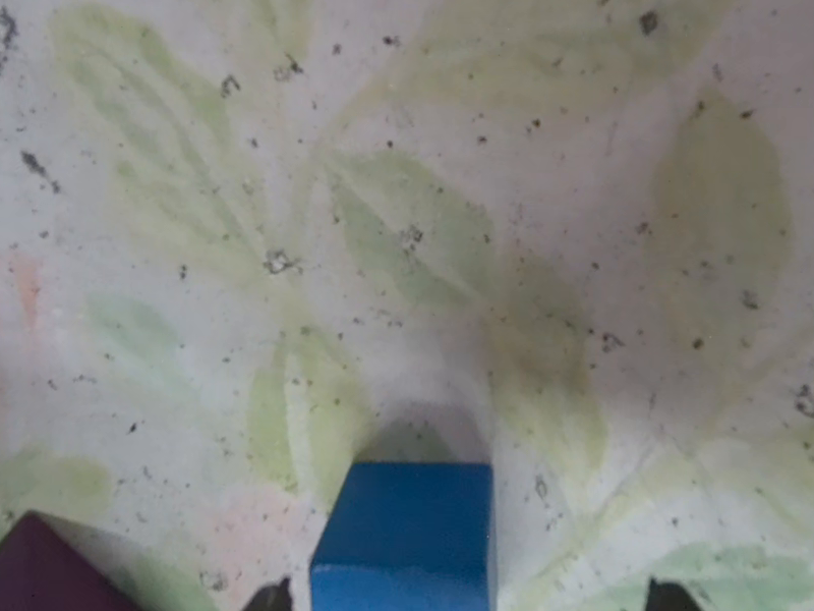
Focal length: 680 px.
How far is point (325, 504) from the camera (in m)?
0.143
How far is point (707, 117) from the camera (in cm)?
12.1
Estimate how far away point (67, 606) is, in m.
0.141
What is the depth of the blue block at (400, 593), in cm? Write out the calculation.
Real size ≈ 3.0 cm
Edge pixels: (311, 592), (494, 596)
Apparent size = sqrt((494 - 311)^2 + (596 - 592)^2) = 183 px
Distance from the camera = focal length * real size / apparent size = 680 * 3.0 / 183 = 11.1 cm
